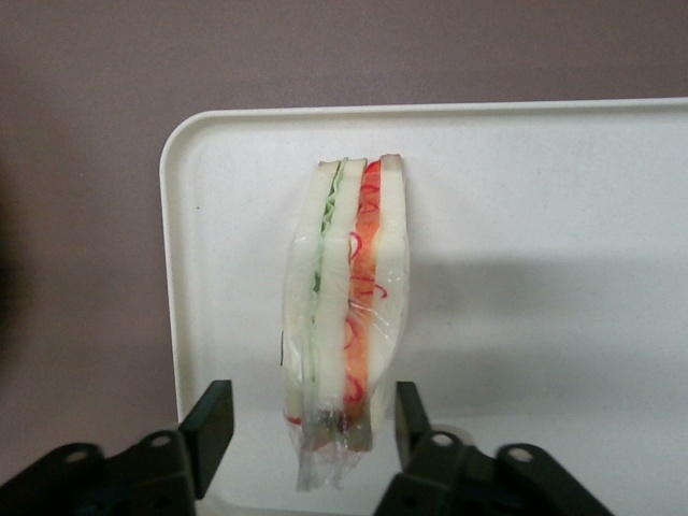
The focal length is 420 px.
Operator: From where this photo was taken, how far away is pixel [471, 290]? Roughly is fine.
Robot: approximately 24 cm
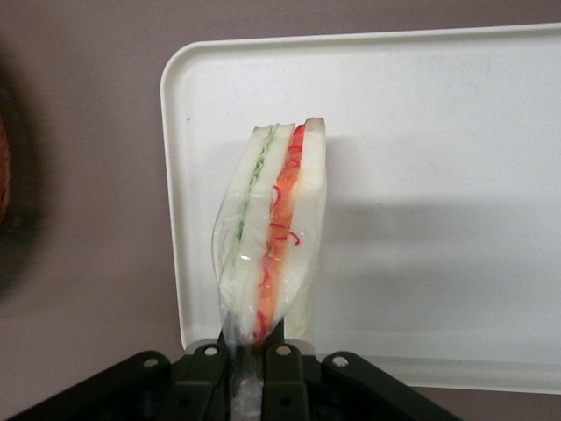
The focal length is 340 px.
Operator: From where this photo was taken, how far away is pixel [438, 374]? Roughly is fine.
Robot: approximately 28 cm
